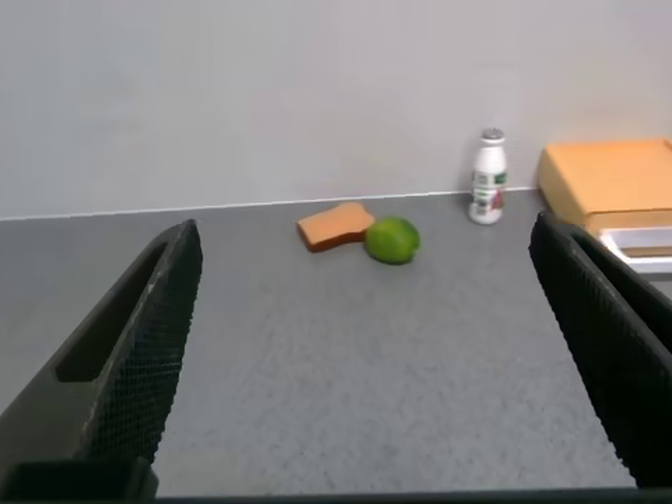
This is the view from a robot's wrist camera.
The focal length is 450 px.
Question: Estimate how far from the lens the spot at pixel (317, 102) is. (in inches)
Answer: 29.2 in.

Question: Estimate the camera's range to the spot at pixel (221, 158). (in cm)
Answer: 80.2 cm.

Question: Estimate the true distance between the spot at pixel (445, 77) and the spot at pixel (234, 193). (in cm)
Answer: 41.8 cm.

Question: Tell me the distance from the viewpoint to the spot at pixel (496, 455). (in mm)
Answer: 422 mm.

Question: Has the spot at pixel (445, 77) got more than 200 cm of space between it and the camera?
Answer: No.

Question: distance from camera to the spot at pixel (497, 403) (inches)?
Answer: 18.3 in.

